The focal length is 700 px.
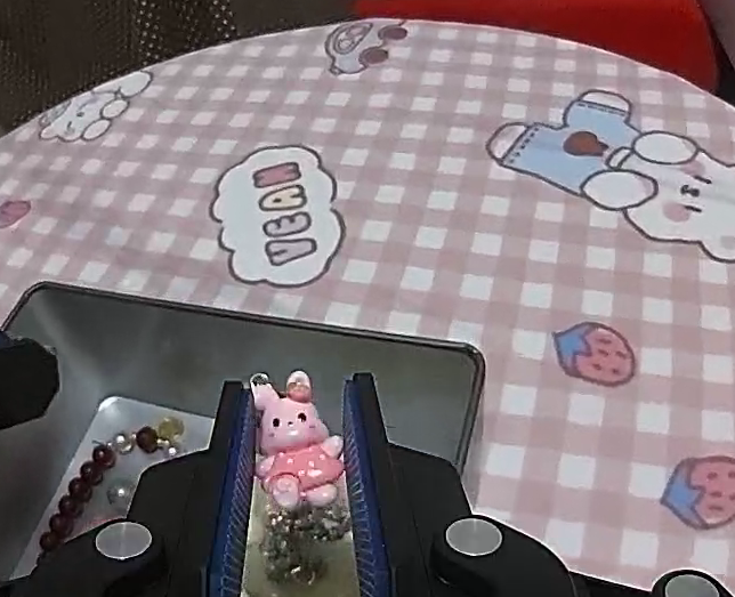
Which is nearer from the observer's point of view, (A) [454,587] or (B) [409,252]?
(A) [454,587]

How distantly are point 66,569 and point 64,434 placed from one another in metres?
0.186

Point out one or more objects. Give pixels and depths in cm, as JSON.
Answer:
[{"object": "pink bunny charm", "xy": [297, 446], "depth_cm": 12.6}]

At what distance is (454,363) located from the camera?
182 millimetres

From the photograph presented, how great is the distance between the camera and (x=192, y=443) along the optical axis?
0.244 m

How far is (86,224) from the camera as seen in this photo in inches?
13.21

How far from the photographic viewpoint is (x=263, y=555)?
0.680 ft

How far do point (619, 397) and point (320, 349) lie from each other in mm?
114

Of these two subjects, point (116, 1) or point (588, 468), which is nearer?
point (588, 468)

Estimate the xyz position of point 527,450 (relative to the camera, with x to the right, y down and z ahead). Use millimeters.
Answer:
(54, 51, 231)

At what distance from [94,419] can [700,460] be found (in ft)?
0.720

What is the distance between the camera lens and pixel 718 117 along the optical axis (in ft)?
1.087

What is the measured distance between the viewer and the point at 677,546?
0.654 ft

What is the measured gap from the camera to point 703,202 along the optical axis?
295 mm

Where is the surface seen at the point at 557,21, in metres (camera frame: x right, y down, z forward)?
(0.357, -0.496, 1.188)

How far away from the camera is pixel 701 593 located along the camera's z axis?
0.223 ft

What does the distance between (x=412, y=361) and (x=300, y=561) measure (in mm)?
72

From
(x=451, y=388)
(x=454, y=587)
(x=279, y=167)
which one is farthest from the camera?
(x=279, y=167)
